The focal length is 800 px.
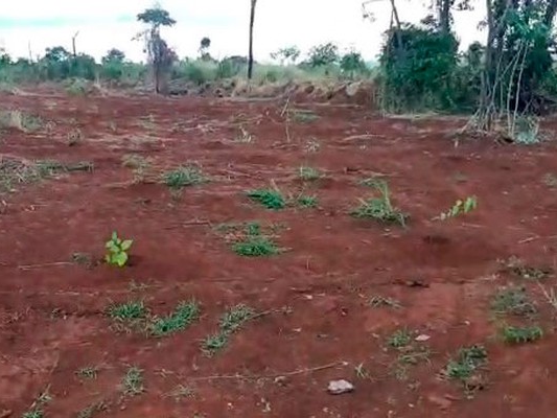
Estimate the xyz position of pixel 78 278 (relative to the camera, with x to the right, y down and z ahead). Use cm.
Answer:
(-88, 31, 354)

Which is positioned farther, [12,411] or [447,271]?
[447,271]

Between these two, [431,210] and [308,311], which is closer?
[308,311]

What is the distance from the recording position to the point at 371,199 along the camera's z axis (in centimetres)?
503

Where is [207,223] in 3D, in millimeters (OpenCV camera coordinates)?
(-396, 79, 4444)

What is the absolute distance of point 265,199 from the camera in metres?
4.94

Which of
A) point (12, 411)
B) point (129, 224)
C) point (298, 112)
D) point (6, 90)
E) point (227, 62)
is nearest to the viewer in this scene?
point (12, 411)

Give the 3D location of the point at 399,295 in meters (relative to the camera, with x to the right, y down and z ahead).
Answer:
(0.50, 0.35, 3.26)

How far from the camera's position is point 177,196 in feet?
16.6

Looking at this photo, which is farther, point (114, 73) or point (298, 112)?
point (114, 73)

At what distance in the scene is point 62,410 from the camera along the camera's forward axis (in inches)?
99.2

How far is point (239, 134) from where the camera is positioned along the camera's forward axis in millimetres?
8617

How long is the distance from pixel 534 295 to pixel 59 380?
1.86m

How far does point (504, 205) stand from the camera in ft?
16.3

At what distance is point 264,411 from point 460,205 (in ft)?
8.40

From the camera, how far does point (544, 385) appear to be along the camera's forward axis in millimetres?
2515

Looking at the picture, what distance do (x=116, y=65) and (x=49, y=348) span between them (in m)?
19.9

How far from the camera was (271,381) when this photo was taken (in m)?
2.64

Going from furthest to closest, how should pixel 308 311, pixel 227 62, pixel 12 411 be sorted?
pixel 227 62 → pixel 308 311 → pixel 12 411

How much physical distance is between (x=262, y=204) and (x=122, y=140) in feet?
11.1

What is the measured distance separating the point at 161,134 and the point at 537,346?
633 cm

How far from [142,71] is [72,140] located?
13.8 meters

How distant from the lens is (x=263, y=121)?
9.91 m
